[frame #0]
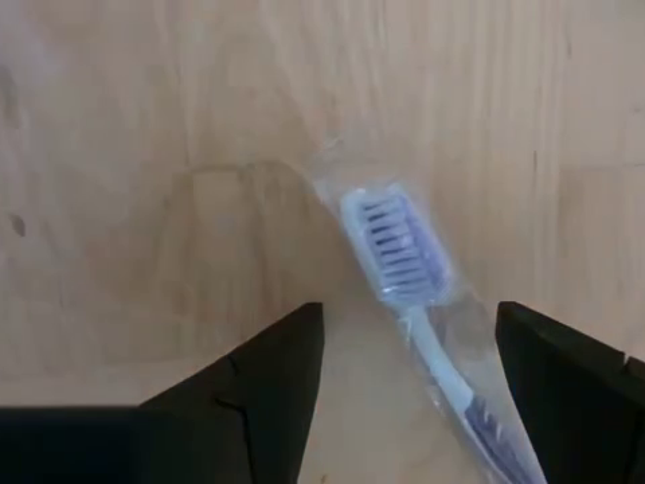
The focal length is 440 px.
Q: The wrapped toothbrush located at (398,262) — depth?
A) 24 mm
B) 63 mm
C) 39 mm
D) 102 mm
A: D) 102 mm
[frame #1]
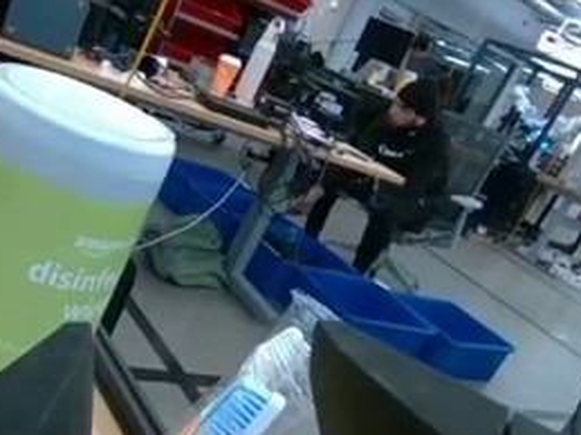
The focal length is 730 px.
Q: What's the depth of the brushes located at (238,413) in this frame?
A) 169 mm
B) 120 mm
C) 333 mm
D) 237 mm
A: D) 237 mm
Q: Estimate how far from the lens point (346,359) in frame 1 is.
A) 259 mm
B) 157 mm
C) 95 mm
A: C) 95 mm
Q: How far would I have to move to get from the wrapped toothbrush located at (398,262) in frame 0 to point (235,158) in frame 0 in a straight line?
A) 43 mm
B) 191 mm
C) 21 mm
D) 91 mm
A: A) 43 mm
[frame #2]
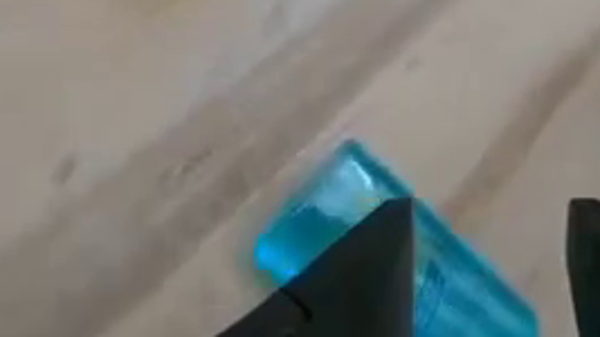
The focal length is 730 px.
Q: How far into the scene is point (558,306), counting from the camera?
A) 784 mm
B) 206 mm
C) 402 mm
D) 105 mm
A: B) 206 mm
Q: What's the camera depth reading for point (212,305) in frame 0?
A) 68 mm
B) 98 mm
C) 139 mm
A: B) 98 mm
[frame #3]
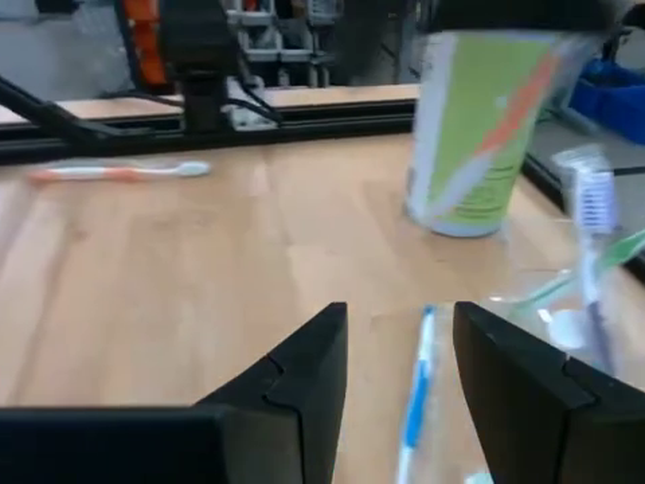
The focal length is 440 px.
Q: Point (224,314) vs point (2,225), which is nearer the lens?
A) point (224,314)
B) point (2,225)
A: A) point (224,314)
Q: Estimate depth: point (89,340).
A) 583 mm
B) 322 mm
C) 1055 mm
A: B) 322 mm
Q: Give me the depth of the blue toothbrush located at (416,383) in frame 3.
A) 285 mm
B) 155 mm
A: A) 285 mm
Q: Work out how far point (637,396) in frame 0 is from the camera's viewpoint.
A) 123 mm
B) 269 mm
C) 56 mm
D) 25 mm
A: C) 56 mm
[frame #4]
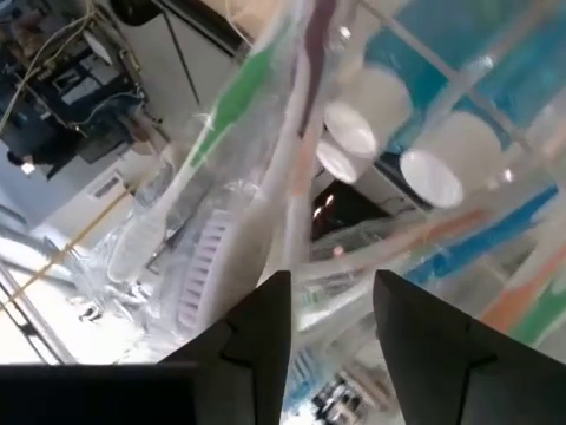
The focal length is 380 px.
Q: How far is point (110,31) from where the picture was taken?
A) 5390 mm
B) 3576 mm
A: B) 3576 mm
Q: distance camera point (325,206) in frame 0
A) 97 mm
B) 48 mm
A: A) 97 mm
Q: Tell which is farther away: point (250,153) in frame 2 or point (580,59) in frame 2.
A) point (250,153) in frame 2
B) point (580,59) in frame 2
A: B) point (580,59) in frame 2
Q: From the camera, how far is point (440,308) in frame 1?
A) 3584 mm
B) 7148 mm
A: A) 3584 mm
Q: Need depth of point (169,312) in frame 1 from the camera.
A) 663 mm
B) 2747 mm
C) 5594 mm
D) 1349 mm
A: B) 2747 mm
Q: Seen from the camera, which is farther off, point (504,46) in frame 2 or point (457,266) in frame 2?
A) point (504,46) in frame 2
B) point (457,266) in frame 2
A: A) point (504,46) in frame 2
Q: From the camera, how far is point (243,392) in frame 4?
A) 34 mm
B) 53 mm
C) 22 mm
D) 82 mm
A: B) 53 mm
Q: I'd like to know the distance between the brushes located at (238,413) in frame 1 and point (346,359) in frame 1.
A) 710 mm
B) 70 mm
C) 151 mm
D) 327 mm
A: C) 151 mm
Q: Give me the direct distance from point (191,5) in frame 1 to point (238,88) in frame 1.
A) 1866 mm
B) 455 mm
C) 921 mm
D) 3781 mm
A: A) 1866 mm
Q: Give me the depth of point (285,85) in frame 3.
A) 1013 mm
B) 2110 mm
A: B) 2110 mm
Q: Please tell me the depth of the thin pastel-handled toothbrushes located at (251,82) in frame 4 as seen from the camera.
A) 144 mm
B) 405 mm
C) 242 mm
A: A) 144 mm
